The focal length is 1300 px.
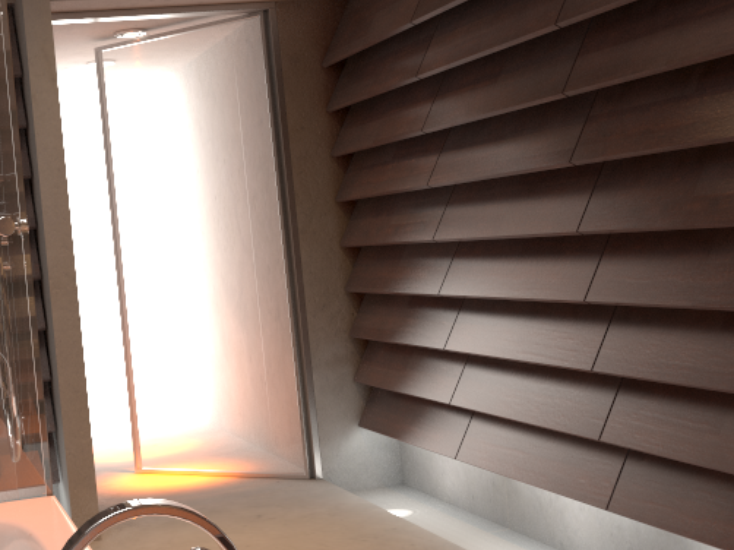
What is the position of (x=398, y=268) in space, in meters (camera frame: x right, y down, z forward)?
(0.12, -0.03, 5.00)

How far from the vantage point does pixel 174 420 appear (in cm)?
580

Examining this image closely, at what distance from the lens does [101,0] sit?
16.1 ft

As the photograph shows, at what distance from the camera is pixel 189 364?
226 inches

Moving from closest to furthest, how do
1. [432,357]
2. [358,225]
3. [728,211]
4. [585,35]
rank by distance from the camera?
[728,211]
[585,35]
[432,357]
[358,225]

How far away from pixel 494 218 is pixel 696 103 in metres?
1.09

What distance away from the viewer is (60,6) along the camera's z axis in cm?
493

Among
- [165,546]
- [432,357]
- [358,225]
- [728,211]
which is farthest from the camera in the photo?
[358,225]

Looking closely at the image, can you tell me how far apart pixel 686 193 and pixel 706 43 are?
38cm

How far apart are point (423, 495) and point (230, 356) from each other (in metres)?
1.01

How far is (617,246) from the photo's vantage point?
11.8 ft

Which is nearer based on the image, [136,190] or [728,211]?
[728,211]

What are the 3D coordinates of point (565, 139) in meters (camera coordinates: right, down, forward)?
(0.55, -0.38, 3.70)

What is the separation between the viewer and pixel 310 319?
5426 millimetres

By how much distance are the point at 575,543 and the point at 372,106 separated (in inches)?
75.1

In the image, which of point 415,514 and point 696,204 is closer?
point 696,204

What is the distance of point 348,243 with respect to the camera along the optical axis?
17.6 ft

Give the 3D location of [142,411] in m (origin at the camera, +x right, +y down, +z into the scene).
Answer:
(-1.02, 0.63, 5.88)

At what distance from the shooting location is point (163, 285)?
5.77 m

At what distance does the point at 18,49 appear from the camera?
480 cm

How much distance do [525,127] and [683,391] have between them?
3.25 feet

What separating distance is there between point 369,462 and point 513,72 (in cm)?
212

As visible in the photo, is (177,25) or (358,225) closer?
(358,225)
